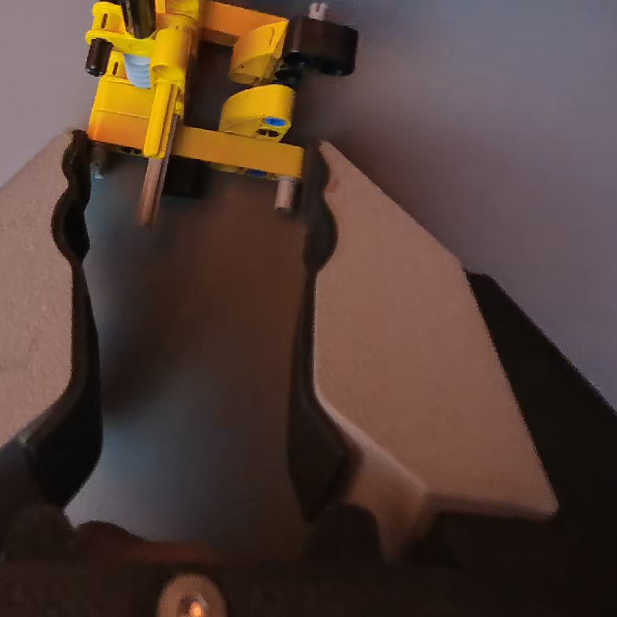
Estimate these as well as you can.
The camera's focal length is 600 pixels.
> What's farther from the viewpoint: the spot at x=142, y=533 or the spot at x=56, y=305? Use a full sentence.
Comparing the spot at x=56, y=305 and the spot at x=142, y=533, the more distant object is the spot at x=142, y=533.
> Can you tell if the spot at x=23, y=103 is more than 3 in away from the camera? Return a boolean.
true
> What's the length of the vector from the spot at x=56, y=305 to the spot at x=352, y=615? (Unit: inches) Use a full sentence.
Going straight from the spot at x=56, y=305 to the spot at x=352, y=615 covers 2.1 in.
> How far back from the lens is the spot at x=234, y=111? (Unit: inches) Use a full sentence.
Along the camera's viewing axis, the spot at x=234, y=111 is 5.3 in out.
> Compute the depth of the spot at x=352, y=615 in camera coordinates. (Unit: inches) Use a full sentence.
The camera is separated from the spot at x=352, y=615 by 2.2 in.
